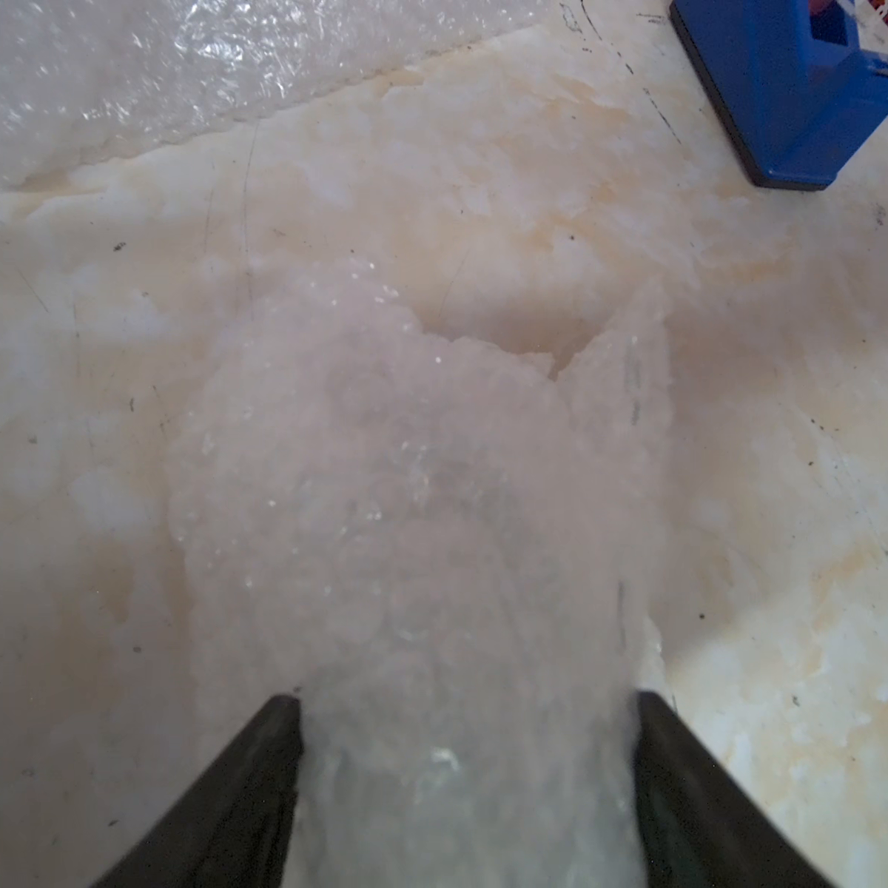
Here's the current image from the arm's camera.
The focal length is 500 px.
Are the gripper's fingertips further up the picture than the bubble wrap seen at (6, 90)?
No.
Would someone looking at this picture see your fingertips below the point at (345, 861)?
No.
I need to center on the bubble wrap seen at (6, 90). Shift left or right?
The answer is left.
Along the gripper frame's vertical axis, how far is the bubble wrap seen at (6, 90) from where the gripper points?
Jog 10.6 centimeters up.
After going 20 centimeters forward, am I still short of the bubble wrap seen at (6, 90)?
no
